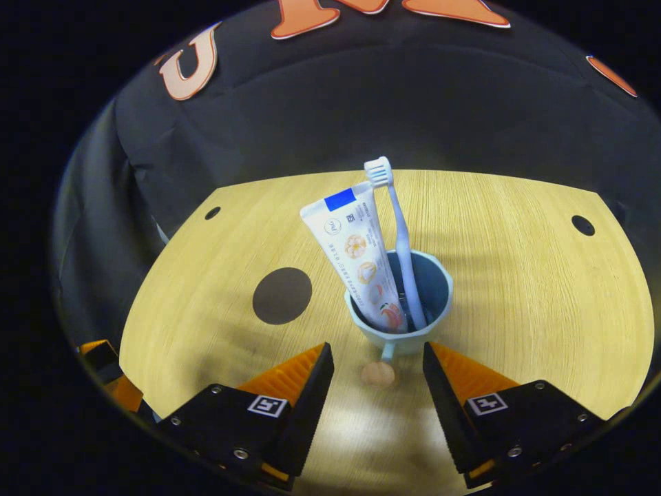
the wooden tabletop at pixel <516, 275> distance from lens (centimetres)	19.5
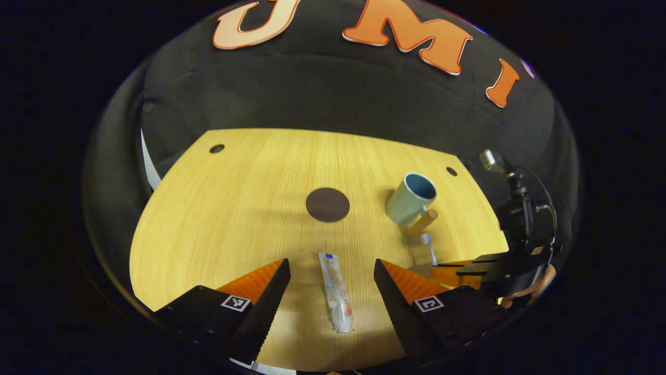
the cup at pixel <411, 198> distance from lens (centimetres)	26.0
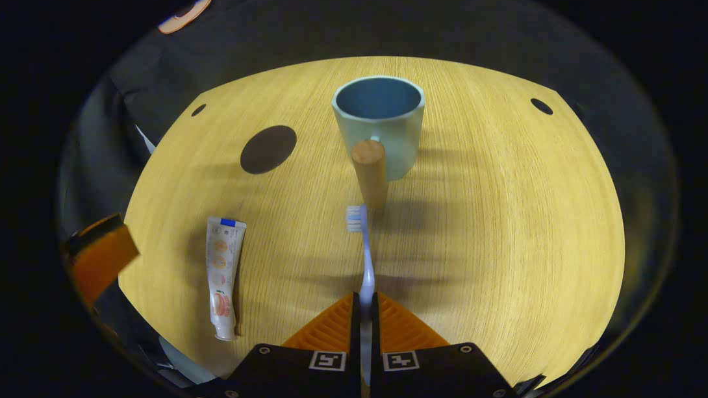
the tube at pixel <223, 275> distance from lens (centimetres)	18.0
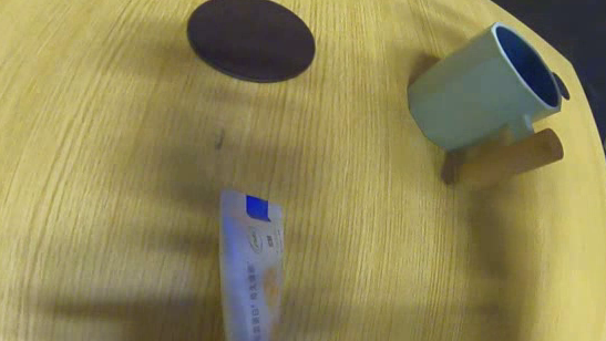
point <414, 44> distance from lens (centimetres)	31.2
